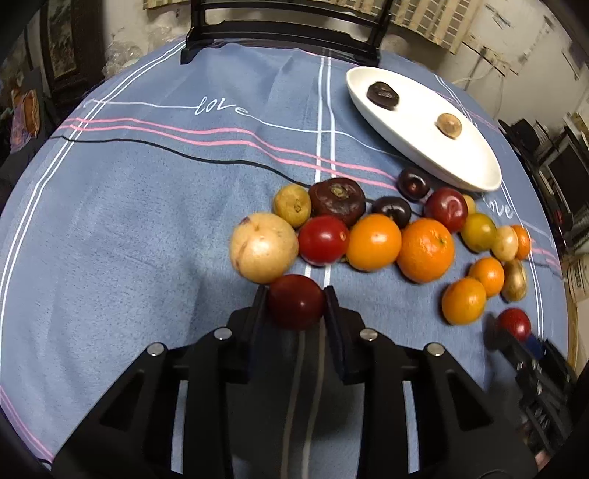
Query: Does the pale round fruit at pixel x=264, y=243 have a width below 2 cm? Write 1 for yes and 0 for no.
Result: 0
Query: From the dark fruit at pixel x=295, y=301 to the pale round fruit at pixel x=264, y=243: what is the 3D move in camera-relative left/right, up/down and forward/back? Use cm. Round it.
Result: left 2 / up 3 / forward 1
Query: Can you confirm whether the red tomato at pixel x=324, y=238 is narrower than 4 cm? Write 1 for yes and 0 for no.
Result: 1
